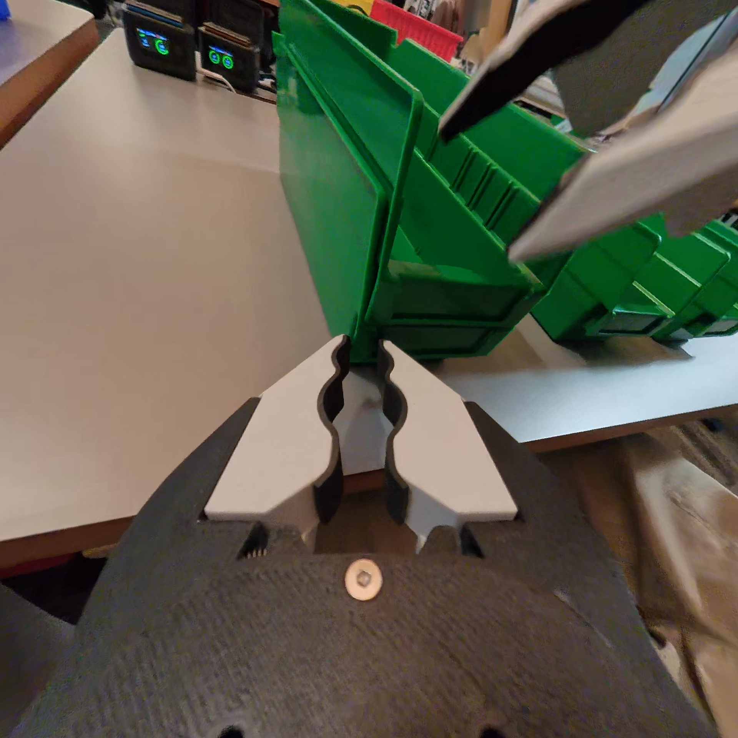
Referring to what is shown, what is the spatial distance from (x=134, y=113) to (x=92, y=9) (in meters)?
1.600

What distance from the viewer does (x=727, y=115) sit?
0.208 ft

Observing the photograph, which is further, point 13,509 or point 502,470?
point 13,509

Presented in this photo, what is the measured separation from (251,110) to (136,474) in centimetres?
50.2

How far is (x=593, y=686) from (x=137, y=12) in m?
0.649

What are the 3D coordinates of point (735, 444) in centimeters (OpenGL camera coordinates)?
(190.5, -39.1, -161.0)

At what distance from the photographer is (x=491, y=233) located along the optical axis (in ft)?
0.613

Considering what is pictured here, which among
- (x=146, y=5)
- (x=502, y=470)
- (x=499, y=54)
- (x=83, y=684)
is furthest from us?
(x=146, y=5)

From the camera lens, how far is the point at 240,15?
44.5 cm

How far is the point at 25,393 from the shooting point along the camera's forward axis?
129 millimetres

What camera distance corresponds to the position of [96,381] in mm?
141

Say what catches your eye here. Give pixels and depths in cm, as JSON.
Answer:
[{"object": "green bin", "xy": [351, 223], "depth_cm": 13.5}, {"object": "bench", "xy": [140, 239], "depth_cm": 20.6}]

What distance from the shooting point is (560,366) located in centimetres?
26.1

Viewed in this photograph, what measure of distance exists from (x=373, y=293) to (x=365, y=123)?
62 millimetres

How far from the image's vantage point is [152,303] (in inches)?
6.95

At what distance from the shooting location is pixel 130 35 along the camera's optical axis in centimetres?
37.9

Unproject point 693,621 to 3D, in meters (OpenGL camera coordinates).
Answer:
(0.270, -0.210, -0.257)

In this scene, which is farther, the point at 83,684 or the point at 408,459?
the point at 408,459
